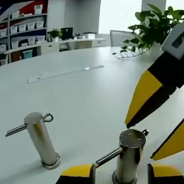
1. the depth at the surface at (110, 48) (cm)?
114.2 cm
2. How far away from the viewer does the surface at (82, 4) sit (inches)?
184.0 in
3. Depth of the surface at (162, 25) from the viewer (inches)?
23.6 in
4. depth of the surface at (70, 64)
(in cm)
57.9 cm
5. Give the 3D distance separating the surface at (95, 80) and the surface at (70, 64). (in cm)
23.8 cm
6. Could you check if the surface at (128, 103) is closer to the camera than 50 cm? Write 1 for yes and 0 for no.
1
